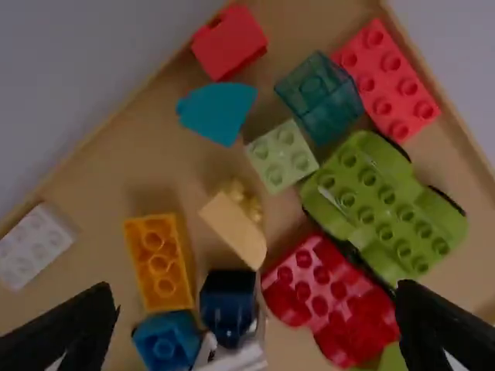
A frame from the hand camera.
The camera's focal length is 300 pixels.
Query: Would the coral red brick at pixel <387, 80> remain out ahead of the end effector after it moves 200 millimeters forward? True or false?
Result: false
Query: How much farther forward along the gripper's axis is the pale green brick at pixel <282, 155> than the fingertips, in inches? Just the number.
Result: 3.6
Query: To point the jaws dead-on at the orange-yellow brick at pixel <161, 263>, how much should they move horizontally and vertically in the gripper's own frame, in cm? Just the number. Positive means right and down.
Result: (-5.9, 5.3)
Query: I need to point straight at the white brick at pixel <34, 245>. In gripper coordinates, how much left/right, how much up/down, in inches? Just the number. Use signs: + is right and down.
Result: (-5.9, 2.0)
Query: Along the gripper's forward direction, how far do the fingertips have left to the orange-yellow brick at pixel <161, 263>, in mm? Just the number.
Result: 79
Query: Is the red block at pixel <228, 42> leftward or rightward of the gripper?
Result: left
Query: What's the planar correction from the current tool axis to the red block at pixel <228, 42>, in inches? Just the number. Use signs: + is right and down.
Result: (-0.5, -2.8)
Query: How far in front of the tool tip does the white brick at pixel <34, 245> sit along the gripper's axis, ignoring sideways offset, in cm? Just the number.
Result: 9.6
